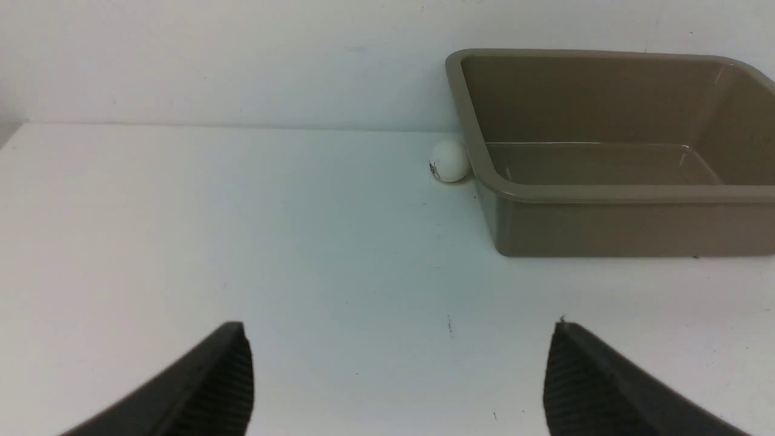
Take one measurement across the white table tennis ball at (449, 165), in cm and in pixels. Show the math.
Real size ≈ 4.0 cm
Endpoints: (442, 140), (454, 181)
Size in pixels = √((454 - 442)² + (181 - 140)²) = 43 px
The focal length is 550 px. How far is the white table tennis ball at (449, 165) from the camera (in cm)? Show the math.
Distance from the camera = focal length × real size / size in pixels = 550 × 4.0 / 43 = 51.2 cm
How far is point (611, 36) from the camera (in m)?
0.537
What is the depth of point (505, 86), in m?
0.542
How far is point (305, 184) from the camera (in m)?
0.512
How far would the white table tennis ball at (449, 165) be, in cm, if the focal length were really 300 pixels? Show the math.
Distance from the camera = focal length × real size / size in pixels = 300 × 4.0 / 43 = 27.9 cm
